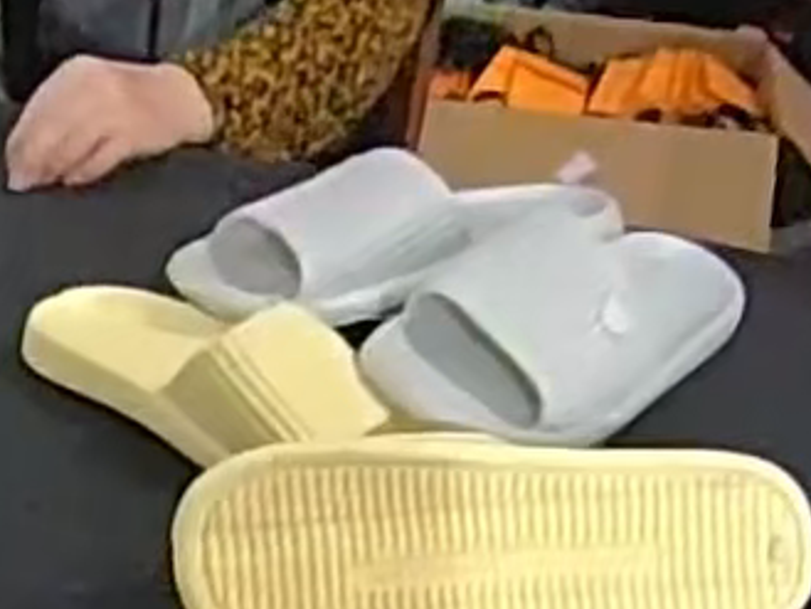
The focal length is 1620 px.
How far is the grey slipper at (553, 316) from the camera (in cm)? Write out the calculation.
Edge pixels: (370, 335), (736, 332)
Physical size parallel to the image plane ~ 18.8 cm
Size in pixels = sqrt((736 - 370)**2 + (335 - 332)**2) = 366 px
Depth = focal length * physical size / size in pixels = 1620 * 18.8 / 366 = 83.2 cm
